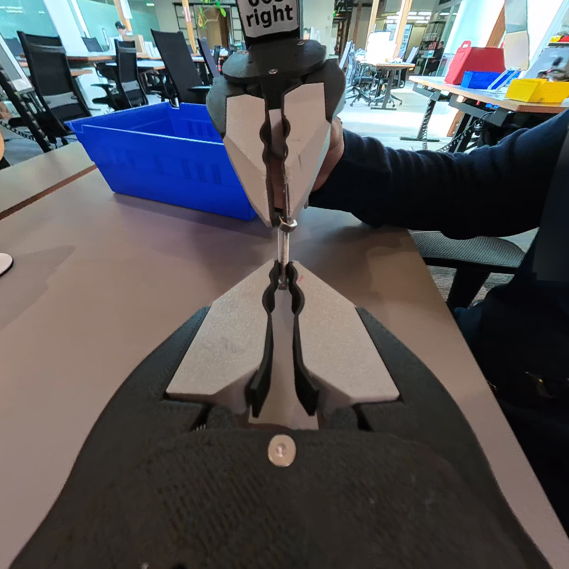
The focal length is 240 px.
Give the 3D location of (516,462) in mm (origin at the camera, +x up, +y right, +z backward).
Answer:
(-110, 144, -148)

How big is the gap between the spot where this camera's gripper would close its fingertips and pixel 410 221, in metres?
0.240

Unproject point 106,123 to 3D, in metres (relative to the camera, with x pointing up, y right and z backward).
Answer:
(0.257, -0.285, -0.382)

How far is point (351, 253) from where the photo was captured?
29.9cm

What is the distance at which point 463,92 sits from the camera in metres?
1.878

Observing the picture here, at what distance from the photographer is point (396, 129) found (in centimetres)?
391.3

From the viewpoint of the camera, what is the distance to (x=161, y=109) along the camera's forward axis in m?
0.461

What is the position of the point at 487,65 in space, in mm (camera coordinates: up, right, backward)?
(1961, 1820, -2136)

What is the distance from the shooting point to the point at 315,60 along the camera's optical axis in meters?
0.155

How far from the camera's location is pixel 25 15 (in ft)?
12.824

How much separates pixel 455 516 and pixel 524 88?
2.329m

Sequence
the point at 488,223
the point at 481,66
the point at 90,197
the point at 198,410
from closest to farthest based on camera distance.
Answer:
1. the point at 198,410
2. the point at 488,223
3. the point at 90,197
4. the point at 481,66

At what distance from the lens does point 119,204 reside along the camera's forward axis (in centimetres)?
38.3

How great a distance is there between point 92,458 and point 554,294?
0.360m

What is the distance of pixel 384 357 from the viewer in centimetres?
7.5

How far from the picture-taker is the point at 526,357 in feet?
0.787

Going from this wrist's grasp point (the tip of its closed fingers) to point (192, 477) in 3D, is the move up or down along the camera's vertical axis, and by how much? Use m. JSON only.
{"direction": "down", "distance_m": 0.052}

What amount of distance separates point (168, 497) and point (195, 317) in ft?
0.180

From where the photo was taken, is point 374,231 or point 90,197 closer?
point 374,231

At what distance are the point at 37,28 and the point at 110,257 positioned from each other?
692.6cm

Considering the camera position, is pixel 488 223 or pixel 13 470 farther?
pixel 488 223

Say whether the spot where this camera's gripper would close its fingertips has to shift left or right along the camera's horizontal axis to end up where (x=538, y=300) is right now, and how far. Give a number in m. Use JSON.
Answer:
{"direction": "right", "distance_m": 0.265}

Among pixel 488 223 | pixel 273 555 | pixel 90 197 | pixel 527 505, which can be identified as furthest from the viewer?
pixel 90 197

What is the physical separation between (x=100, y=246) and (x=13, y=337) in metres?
0.134

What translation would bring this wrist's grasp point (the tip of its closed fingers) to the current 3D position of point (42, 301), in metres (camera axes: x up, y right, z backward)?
(-0.032, -0.236, -0.081)

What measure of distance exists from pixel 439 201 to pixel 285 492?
33.6cm

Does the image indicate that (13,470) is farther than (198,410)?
Yes
